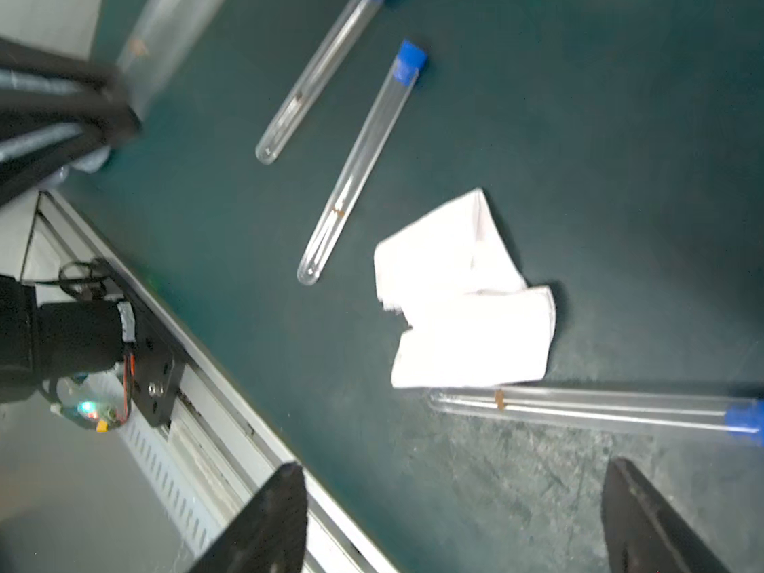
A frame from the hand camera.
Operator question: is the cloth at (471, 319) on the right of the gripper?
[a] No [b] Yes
b
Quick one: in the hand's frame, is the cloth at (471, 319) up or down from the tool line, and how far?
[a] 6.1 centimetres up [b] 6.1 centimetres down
b
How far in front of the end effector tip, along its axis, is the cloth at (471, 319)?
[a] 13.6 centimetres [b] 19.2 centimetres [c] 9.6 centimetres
a
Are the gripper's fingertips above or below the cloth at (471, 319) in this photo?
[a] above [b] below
b
